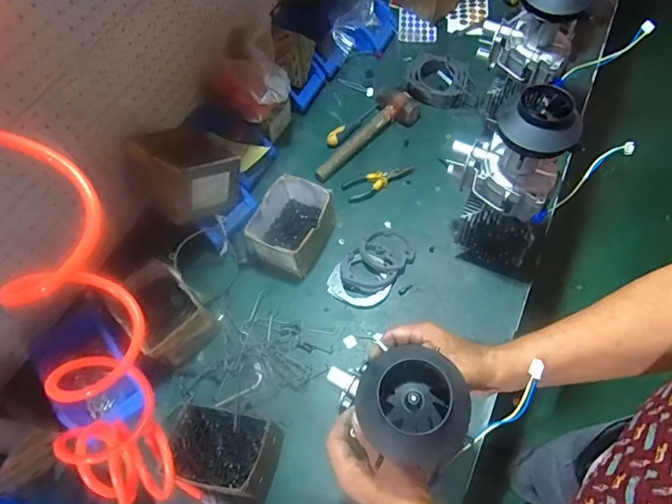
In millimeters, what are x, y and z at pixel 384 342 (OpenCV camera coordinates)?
(61, 112, 548)

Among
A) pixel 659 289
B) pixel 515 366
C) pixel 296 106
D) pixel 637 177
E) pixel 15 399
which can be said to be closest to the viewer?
pixel 659 289

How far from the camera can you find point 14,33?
24.32 inches

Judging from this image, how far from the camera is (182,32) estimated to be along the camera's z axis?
2.813 feet

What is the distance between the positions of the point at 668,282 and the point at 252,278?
65.4 cm

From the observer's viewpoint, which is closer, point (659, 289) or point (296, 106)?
point (659, 289)

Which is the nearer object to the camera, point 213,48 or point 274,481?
point 274,481

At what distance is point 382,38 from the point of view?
1099mm

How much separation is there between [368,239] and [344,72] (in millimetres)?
482

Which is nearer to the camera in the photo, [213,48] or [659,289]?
[659,289]

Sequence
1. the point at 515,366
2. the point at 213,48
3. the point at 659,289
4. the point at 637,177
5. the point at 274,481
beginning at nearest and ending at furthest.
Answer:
the point at 659,289
the point at 515,366
the point at 274,481
the point at 213,48
the point at 637,177

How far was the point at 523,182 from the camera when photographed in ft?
2.065

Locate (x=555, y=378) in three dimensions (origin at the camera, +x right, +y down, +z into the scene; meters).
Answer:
(0.226, 0.131, 0.447)

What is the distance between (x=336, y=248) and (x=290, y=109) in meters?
0.367

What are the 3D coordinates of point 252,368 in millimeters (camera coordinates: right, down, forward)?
(-138, 195, 762)

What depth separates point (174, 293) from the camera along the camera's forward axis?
812mm

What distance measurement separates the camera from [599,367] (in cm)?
42.1

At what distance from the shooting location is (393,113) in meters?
0.982

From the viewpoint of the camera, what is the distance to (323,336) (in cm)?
78.8

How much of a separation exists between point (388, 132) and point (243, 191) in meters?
0.344

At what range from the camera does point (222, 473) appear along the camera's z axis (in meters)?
0.628

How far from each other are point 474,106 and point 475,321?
0.517m

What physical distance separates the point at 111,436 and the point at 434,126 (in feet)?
2.727
